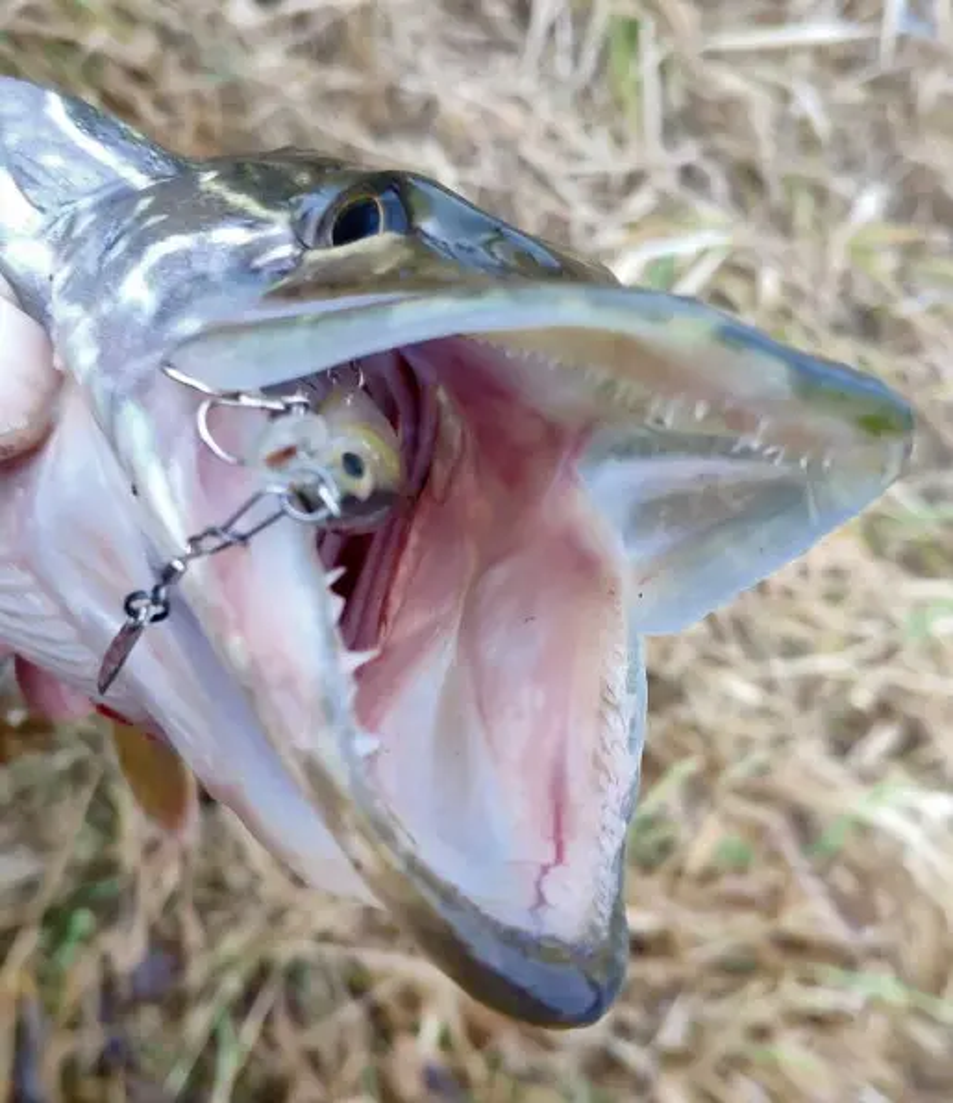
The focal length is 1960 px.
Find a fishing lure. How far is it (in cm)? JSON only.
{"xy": [297, 478], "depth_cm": 29.8}
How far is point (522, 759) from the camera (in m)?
0.32
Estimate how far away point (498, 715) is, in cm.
32.8
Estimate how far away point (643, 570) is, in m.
0.34
